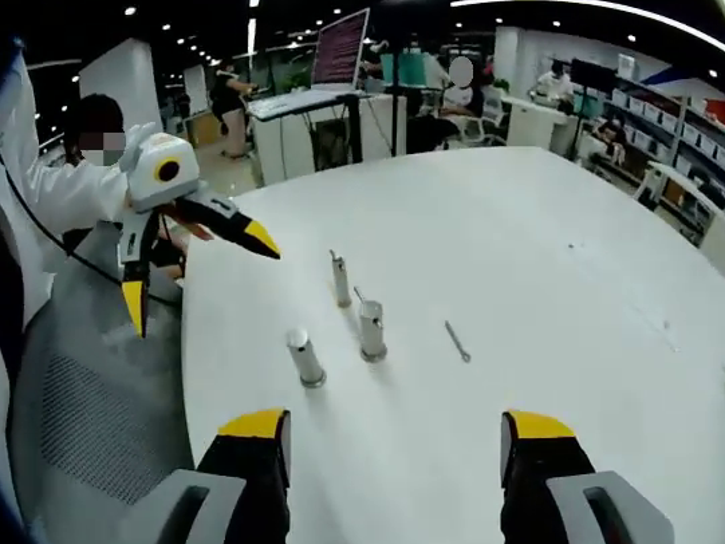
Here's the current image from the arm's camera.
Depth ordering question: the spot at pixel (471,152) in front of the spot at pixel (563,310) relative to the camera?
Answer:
No
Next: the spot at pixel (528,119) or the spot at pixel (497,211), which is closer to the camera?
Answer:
The spot at pixel (497,211)
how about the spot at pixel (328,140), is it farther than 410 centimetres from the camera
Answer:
No
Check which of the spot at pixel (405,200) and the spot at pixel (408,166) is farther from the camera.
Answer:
The spot at pixel (408,166)
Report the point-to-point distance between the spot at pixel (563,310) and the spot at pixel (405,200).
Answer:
Approx. 32.7 centimetres
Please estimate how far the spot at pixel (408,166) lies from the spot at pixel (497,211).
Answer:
Approx. 26.2 centimetres
